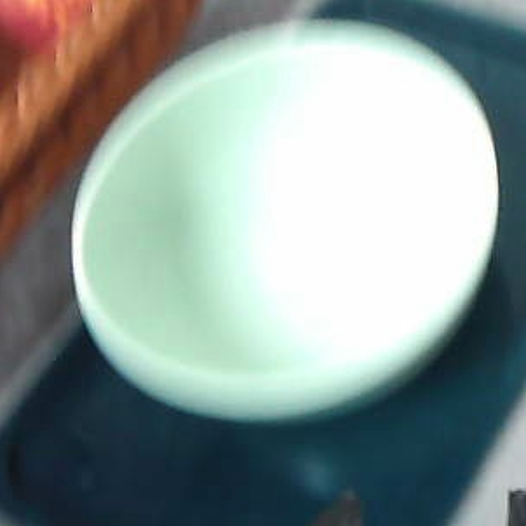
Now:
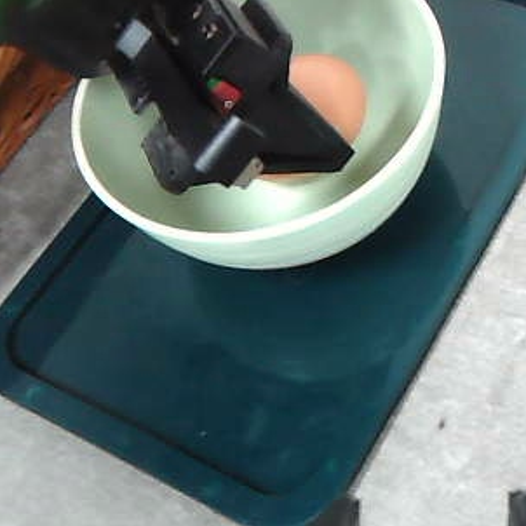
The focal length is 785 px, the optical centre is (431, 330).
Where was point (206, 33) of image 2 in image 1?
moved
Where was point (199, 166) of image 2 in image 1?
moved
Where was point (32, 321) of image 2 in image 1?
[37, 437]
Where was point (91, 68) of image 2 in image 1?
moved
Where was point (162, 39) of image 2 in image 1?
moved
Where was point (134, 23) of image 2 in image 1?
moved
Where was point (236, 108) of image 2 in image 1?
moved
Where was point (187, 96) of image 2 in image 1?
moved
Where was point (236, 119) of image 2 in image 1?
moved
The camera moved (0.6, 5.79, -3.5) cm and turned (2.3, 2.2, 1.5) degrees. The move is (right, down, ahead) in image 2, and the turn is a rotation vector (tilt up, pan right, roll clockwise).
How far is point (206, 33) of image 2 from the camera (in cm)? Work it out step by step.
In image 1: it moved, so can't triangulate
Depth ≈ 22.5 cm
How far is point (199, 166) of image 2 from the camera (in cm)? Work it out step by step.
In image 1: it moved, so can't triangulate
Depth ≈ 23.4 cm
